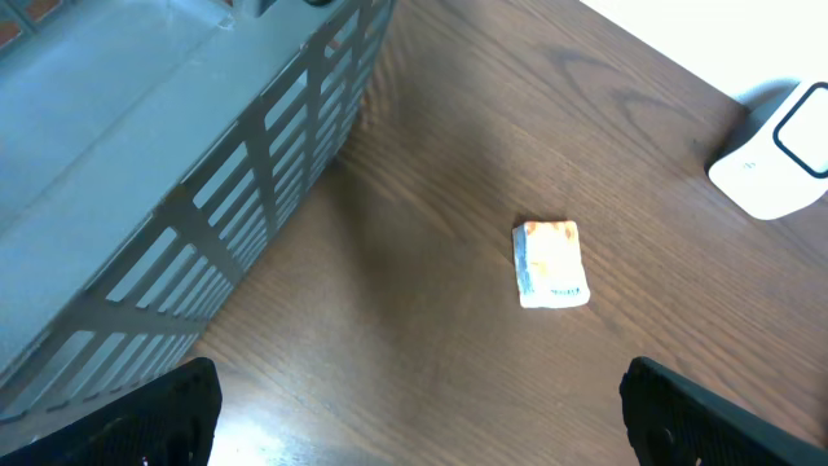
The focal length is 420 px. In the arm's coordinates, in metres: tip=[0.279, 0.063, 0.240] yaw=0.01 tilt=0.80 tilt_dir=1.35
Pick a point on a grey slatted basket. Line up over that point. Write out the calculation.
Grey slatted basket: at (124, 329)
Spot straight below the gripper: (338, 374)
Error right in the image: about -0.094 m
Error up in the image: about 0.016 m
Image right, in the arm's axes = (cos(yaw), sin(yaw)) = (cos(0.01), sin(0.01)) = (1.000, 0.010)
Image up, in the arm's axes = (-sin(yaw), cos(yaw)) = (-0.010, 1.000)
Move = error right * image right + error up * image up = -0.094 * (1.000, 0.010) + 0.016 * (-0.010, 1.000) = (-0.094, 0.015) m
Goal = tip + move = (0.279, 0.063) + (-0.094, 0.015) = (0.185, 0.078) m
Length of the move = sqrt((-0.094)^2 + 0.015^2) = 0.095 m
Lined up already (within 0.02 m)? 0.095 >= 0.02, so no
